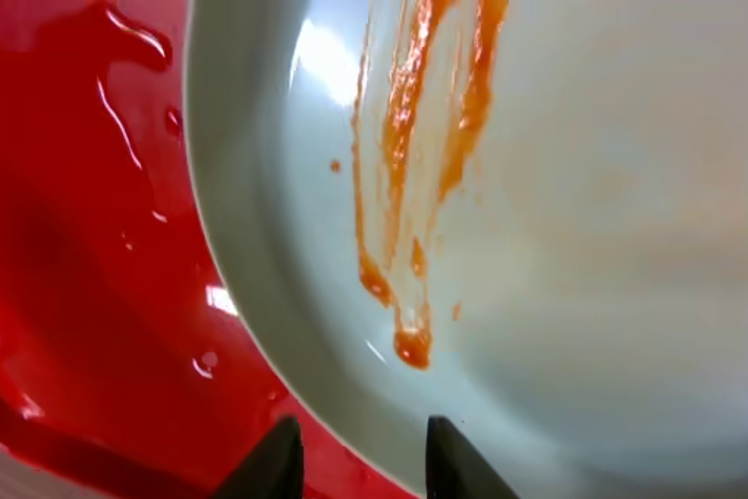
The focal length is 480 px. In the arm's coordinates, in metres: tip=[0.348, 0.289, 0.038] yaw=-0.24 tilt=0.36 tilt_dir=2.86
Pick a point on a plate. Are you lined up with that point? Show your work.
Plate: at (512, 182)
Going straight down, the gripper lands at: (417, 333)
Offset right in the image ~ 0.020 m
Offset up in the image ~ 0.044 m
Image right, in the arm's axes = (cos(yaw), sin(yaw)) = (cos(-0.24), sin(-0.24)) = (0.971, -0.238)
Image up, in the arm's axes = (-sin(yaw), cos(yaw)) = (0.238, 0.971)
Move = offset right * image right + offset up * image up = 0.020 * (0.971, -0.238) + 0.044 * (0.238, 0.971) = (0.030, 0.038) m
New position = tip + move = (0.348, 0.289) + (0.030, 0.038) = (0.378, 0.327) m
Distance to move = sqrt(0.030**2 + 0.038**2) = 0.048 m
Lined up (within 0.02 m)? 0.048 >= 0.02, so no
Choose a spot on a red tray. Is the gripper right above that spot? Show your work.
Red tray: at (82, 338)
Going straight down, the gripper lands at: (417, 333)
Offset right in the image ~ -0.142 m
Offset up in the image ~ -0.039 m
Image right, in the arm's axes = (cos(yaw), sin(yaw)) = (cos(-0.24), sin(-0.24)) = (0.971, -0.238)
Image up, in the arm's axes = (-sin(yaw), cos(yaw)) = (0.238, 0.971)
Move = offset right * image right + offset up * image up = -0.142 * (0.971, -0.238) + (-0.039) * (0.238, 0.971) = (-0.147, -0.004) m
New position = tip + move = (0.348, 0.289) + (-0.147, -0.004) = (0.201, 0.285) m
Distance to move = sqrt((-0.147)**2 + (-0.004)**2) = 0.147 m
Lined up (within 0.02 m)? 0.147 >= 0.02, so no
